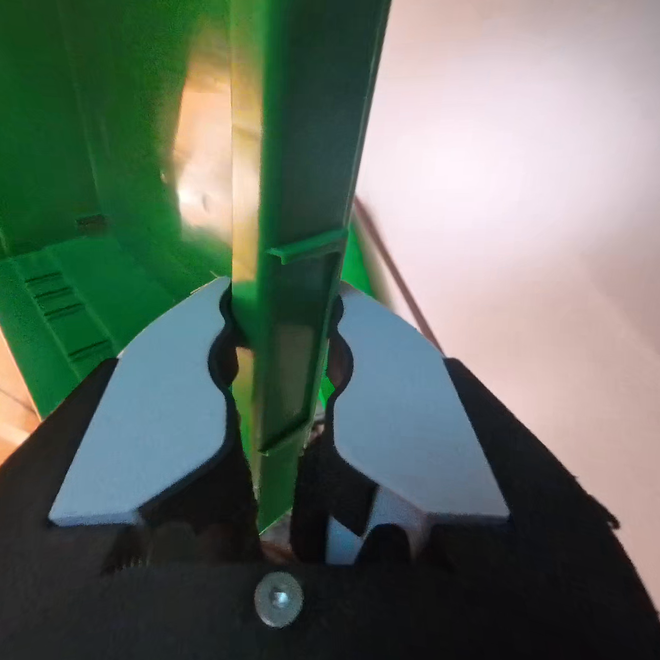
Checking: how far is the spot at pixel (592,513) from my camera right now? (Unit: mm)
68 millimeters

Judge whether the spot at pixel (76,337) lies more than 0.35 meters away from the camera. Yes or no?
No

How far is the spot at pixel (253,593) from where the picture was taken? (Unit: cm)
5.0 centimeters

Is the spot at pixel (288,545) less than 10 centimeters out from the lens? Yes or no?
No

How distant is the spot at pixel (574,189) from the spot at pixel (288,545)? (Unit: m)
0.201 meters

